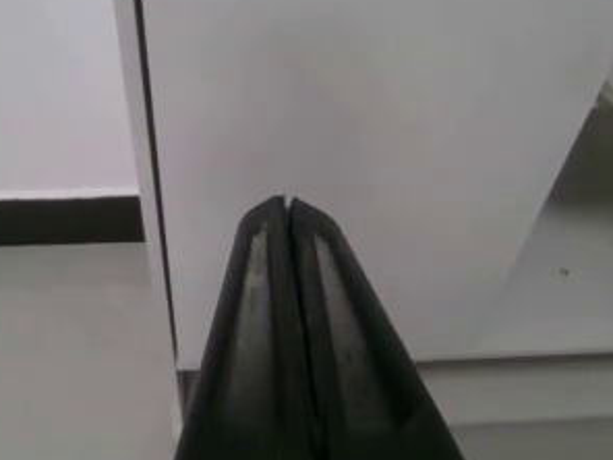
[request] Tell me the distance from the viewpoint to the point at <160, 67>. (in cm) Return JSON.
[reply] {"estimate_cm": 28.6}
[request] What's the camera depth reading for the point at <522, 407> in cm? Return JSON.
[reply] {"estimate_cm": 61.9}
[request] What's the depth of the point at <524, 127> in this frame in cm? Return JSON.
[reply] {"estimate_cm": 34.5}
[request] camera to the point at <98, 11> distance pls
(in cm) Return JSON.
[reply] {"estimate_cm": 51.8}
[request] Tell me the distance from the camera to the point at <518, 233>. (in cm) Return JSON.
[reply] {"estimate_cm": 40.5}
